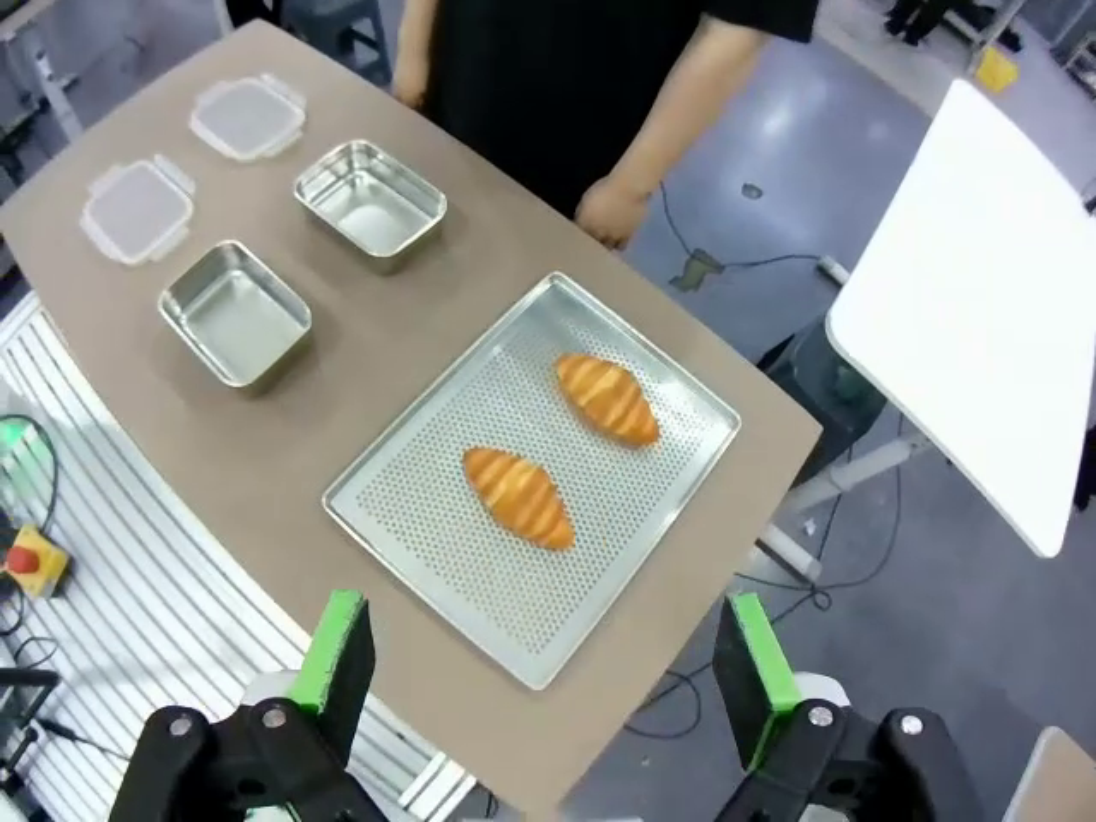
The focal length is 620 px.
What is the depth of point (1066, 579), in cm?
178.9
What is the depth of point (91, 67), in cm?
167.0
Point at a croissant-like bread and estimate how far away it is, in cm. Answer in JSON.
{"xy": [516, 488], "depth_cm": 62.8}
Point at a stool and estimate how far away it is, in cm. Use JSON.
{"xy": [321, 24], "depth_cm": 160.4}
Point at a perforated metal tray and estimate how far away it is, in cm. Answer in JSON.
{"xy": [523, 600], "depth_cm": 63.5}
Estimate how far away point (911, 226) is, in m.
0.95
